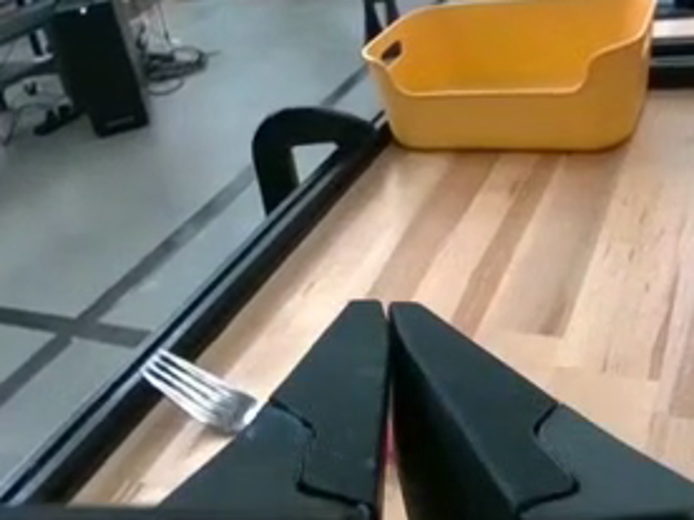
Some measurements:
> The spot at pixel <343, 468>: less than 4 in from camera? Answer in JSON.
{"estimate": true}
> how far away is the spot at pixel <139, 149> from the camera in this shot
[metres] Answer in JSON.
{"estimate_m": 3.38}
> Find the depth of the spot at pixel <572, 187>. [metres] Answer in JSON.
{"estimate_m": 0.54}
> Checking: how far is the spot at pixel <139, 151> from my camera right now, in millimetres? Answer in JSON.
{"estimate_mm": 3349}
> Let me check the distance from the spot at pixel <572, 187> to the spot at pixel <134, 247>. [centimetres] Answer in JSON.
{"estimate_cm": 224}
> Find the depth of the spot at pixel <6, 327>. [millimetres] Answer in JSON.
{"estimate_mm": 2320}
